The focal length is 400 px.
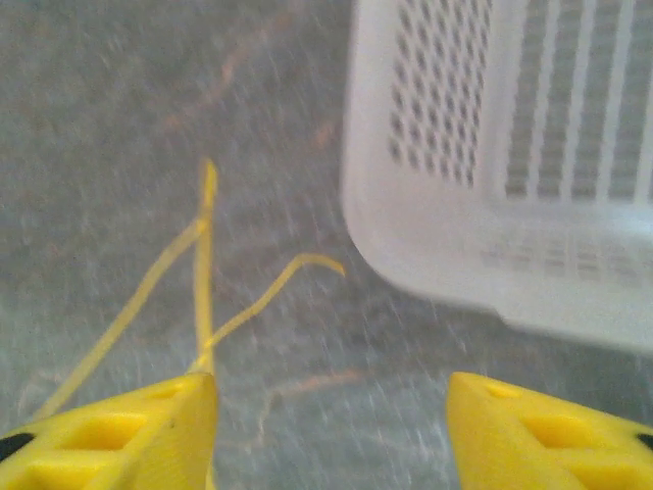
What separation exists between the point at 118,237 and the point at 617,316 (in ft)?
1.352

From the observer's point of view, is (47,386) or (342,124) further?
(47,386)

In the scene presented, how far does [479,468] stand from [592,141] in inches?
7.52

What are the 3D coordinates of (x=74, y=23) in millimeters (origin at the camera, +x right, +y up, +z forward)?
(-287, 245, 444)

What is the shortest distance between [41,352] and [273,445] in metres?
0.351

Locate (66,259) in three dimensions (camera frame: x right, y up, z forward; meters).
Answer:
(-0.299, -0.021, 0.448)

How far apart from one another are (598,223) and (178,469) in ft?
0.704

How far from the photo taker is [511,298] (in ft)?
0.422

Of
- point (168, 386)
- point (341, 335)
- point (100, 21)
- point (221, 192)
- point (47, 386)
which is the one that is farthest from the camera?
point (47, 386)

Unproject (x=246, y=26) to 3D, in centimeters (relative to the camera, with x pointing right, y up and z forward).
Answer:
(-6.8, 17.4, 31.9)

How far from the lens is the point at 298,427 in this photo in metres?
0.291

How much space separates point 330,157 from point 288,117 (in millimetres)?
49

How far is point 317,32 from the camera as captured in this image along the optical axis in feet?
0.937

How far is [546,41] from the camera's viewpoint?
8.43 inches

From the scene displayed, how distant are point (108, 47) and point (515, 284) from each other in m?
0.461

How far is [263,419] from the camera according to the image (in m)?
0.307

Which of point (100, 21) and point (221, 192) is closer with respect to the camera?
point (221, 192)

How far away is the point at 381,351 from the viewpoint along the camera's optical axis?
0.852 feet

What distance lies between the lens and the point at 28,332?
1.611ft

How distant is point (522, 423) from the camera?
0.069 metres

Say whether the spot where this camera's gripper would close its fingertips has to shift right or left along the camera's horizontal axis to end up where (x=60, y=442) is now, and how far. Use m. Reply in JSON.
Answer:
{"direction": "left", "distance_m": 0.044}

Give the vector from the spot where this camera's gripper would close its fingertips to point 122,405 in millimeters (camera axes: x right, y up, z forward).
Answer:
(-39, 4, -19)

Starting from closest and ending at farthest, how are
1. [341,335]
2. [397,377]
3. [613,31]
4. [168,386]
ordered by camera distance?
[168,386] < [613,31] < [397,377] < [341,335]

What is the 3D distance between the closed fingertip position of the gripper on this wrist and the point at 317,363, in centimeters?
19.7

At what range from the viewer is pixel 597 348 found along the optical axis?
201 mm

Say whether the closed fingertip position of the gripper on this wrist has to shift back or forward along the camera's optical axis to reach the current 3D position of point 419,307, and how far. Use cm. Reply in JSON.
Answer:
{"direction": "forward", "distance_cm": 15.4}

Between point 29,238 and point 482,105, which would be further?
point 29,238
